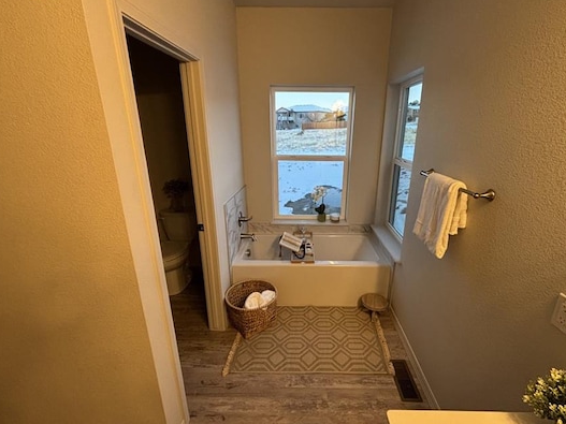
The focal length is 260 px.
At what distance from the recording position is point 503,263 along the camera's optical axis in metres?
0.97

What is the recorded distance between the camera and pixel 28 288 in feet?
3.49

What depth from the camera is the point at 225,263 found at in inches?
85.7

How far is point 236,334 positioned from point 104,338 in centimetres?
118

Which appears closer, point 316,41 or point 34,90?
point 34,90

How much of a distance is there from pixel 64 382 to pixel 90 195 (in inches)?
35.0

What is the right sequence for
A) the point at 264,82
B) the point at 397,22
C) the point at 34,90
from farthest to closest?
1. the point at 264,82
2. the point at 397,22
3. the point at 34,90

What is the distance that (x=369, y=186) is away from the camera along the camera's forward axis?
9.60ft

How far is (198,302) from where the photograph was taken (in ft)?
8.43

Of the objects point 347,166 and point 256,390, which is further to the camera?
point 347,166

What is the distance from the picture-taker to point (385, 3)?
7.51ft

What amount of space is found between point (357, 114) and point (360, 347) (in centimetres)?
219

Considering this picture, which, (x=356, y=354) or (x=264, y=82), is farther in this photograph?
(x=264, y=82)

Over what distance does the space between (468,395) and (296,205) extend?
7.72 ft

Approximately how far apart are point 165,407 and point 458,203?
168 centimetres

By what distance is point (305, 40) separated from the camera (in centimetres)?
257

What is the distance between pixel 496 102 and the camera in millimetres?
1028

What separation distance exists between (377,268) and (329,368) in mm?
926

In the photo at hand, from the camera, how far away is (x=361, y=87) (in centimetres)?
262

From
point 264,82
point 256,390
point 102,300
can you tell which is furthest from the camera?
point 264,82

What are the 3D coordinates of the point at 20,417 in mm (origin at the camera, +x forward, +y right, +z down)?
(1284, -1182, 937)

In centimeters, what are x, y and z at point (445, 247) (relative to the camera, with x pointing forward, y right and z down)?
(127, 83, 18)

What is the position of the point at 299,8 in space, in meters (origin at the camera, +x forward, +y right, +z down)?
(2.47, 0.17, -1.88)
